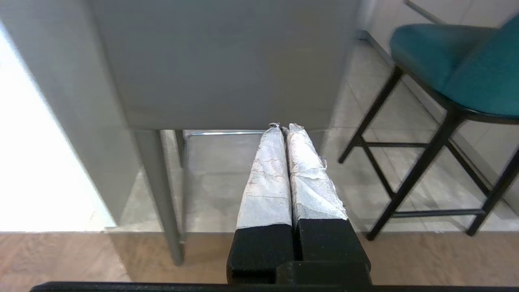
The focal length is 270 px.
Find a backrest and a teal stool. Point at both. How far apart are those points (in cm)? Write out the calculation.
Backrest: pixel (481, 85), depth ≈ 53.2 cm
Teal stool: pixel (458, 59), depth ≈ 56.2 cm
Offset in the image plane ≈ 6.8 cm
Depth offset = 56.2 - 53.2 = 3.0 cm
Distance = sqrt(offset in the image plane^2 + depth offset^2) = sqrt(6.8^2 + 3.0^2) = 7.4 cm
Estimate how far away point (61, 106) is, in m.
0.579
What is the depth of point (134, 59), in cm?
37.3
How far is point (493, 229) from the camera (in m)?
0.969
